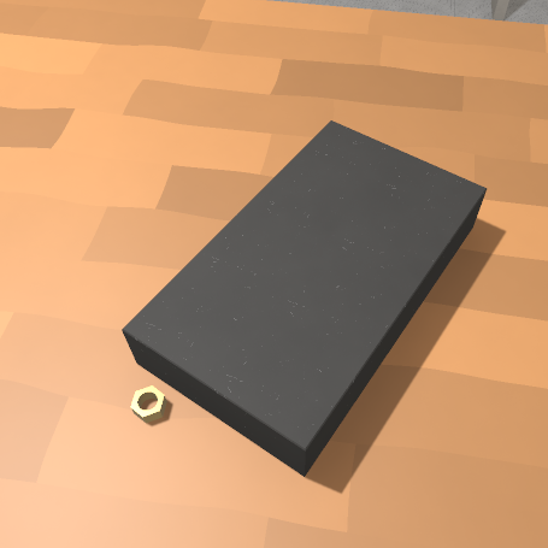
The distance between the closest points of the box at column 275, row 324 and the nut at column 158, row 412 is 9 mm.
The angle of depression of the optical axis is 53 degrees.
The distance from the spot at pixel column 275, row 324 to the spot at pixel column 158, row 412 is 94 mm.
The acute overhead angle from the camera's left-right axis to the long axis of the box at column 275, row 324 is 54 degrees.
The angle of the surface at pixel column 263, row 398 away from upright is 90 degrees.
